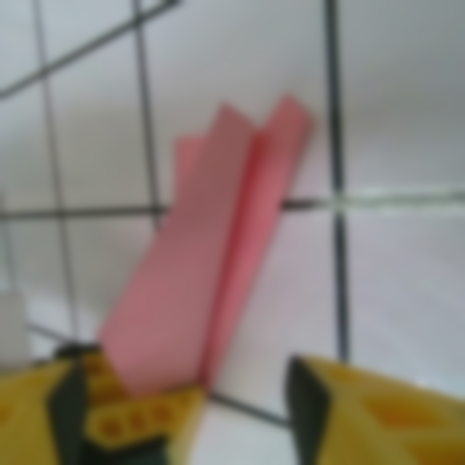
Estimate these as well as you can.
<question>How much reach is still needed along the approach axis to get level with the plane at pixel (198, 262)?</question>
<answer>3.0 inches</answer>
